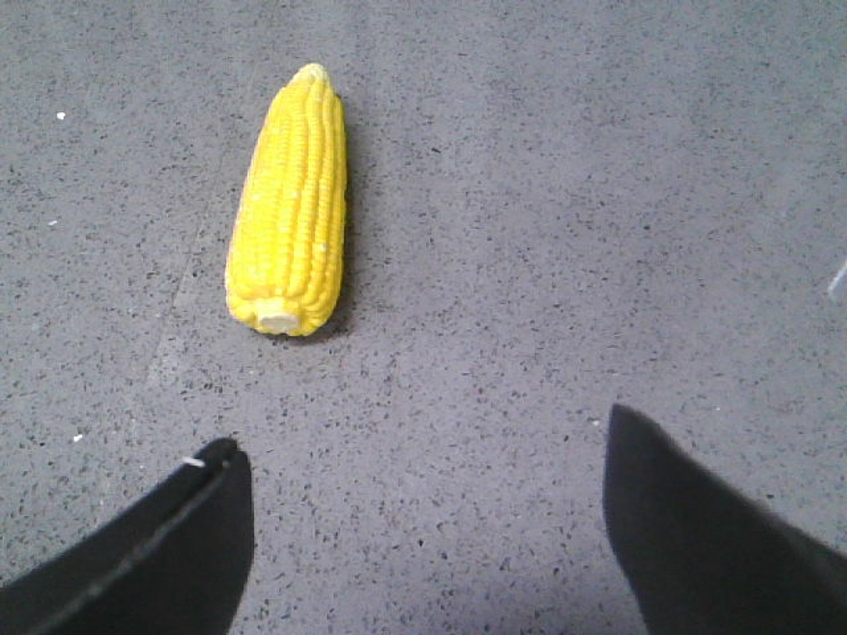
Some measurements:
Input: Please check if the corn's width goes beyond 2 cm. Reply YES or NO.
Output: YES
